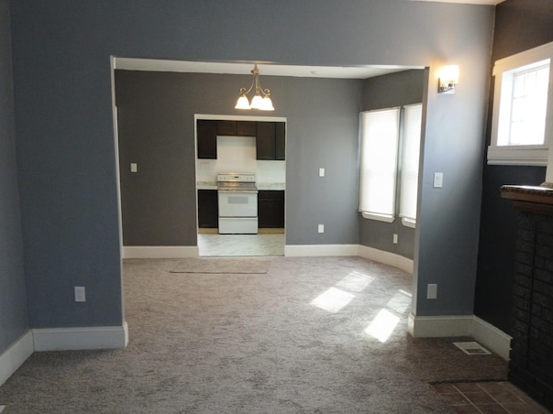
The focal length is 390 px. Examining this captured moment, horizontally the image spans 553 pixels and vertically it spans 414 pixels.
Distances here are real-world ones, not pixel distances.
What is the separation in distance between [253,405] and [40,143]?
93.8 inches

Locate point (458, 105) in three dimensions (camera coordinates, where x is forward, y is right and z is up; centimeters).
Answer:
(320, 150, 83)

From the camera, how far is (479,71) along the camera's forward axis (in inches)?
125

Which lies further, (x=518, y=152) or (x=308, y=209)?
(x=308, y=209)

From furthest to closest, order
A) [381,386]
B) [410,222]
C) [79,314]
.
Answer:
[410,222] → [79,314] → [381,386]

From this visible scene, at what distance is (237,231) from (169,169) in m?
2.32

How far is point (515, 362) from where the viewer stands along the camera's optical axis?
2.58m

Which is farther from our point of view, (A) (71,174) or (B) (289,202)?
(B) (289,202)

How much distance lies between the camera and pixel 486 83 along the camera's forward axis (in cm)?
319

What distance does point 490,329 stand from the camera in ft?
10.4

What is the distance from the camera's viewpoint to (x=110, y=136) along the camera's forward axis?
2.96 meters

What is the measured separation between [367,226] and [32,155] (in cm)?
448

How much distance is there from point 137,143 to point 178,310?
9.57 ft

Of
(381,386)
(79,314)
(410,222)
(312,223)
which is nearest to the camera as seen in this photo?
(381,386)

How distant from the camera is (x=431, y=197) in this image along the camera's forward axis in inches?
128

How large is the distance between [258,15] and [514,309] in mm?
2771

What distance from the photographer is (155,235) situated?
5.91 metres

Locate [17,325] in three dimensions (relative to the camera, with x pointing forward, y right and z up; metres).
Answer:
(2.87, -1.89, -0.87)

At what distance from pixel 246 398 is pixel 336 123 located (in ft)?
14.5

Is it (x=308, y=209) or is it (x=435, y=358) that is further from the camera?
(x=308, y=209)

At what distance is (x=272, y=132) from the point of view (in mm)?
7779

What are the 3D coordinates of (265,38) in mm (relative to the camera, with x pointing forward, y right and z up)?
(2978, -84, 1282)

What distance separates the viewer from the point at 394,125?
5366 mm
